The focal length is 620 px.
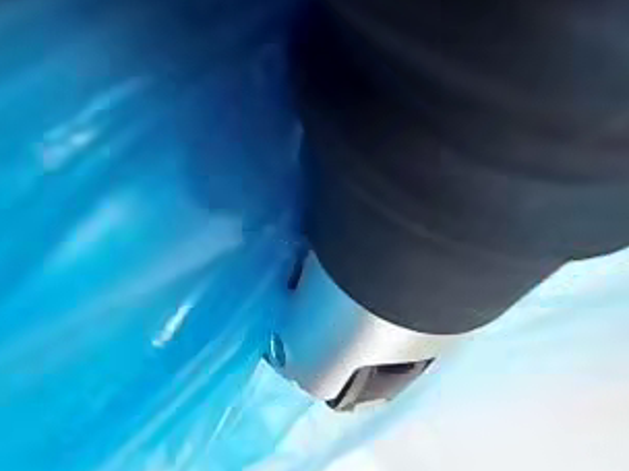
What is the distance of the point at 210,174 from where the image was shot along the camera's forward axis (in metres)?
0.12

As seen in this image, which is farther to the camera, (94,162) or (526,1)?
(94,162)

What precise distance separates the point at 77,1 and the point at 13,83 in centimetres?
2.0

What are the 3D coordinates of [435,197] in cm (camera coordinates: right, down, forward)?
(1.9, -0.6, 9.6)

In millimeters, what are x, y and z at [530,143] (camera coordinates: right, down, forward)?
(29, -12, 82)

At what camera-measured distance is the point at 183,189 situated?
124 mm

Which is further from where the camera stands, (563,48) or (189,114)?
(189,114)

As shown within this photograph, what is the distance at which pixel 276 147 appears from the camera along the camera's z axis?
124mm

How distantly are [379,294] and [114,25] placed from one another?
0.07 metres

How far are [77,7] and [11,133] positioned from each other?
27mm

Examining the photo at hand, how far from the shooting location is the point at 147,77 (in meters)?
0.12

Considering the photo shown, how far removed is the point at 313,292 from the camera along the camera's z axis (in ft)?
0.44

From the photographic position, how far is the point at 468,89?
0.08 meters

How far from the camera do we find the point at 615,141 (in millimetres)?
80

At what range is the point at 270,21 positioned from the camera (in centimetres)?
11.2

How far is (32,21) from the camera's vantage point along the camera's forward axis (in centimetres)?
11.5

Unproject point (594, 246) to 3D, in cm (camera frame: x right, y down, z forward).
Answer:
(4.8, 0.2, 10.7)

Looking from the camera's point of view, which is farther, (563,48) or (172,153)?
(172,153)

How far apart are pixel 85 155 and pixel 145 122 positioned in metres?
0.01

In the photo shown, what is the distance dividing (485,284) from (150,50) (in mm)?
76
